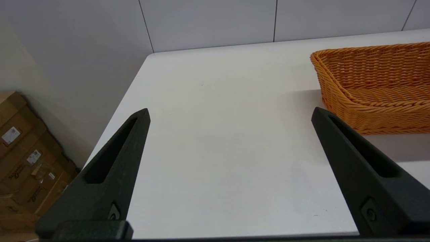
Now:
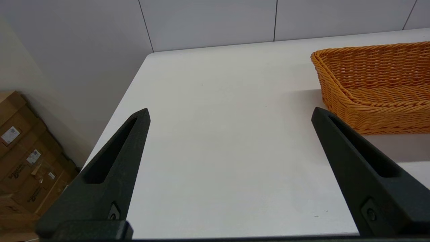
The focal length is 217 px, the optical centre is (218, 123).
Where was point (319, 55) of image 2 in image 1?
[318, 55]
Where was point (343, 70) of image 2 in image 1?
[342, 70]
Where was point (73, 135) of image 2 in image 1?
[73, 135]
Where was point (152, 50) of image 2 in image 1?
[153, 51]
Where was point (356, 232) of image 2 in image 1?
[356, 231]
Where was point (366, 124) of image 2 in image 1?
[365, 124]
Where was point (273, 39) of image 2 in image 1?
[273, 40]
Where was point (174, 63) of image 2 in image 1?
[174, 63]
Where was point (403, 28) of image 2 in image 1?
[402, 29]
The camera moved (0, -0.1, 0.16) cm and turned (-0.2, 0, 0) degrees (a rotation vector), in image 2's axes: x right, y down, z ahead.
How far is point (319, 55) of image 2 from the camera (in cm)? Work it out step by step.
Match in image 1: (318, 55)
Lens distortion: small
Corrected for the turn = (318, 55) rotated by (0.2, 0, 0) degrees = (318, 54)
Parallax in x = 318 - 319 = -1 px, too small to triangulate
Depth by eye ≈ 41.3 cm
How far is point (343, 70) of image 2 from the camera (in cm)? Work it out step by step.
Match in image 1: (342, 70)
Lens distortion: small
Corrected for the turn = (342, 70) rotated by (0.2, 0, 0) degrees = (342, 69)
Parallax in x = 342 - 343 = -1 px, too small to triangulate
Depth by eye ≈ 44.3 cm
